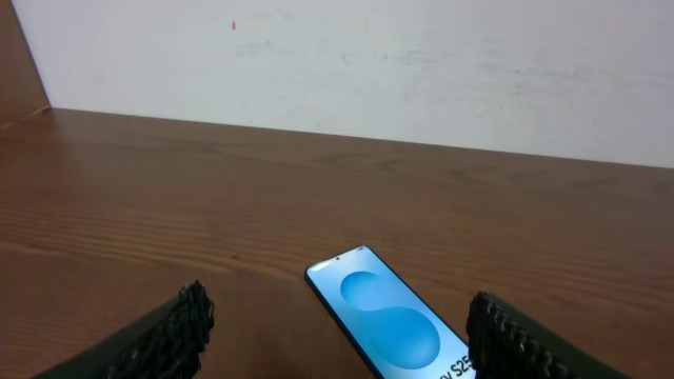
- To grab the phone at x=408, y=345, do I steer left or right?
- right
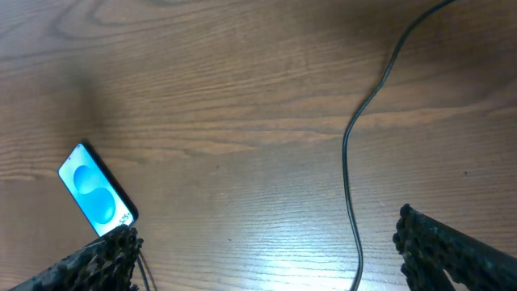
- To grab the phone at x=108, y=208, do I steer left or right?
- left
